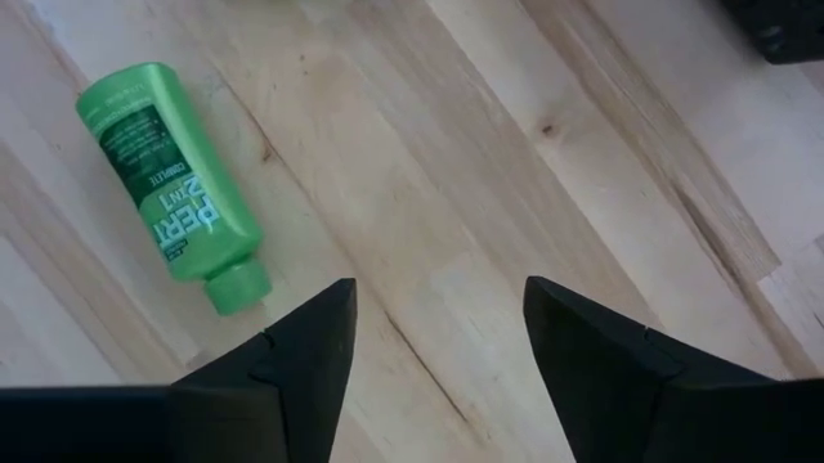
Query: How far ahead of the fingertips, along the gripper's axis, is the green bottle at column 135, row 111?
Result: 5.9 cm
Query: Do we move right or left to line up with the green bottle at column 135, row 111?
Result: Left
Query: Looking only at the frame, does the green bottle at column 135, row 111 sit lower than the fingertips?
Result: No
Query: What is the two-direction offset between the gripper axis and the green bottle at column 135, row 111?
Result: Left 10.9 cm / up 4.3 cm
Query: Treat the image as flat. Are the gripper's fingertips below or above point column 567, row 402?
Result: Above
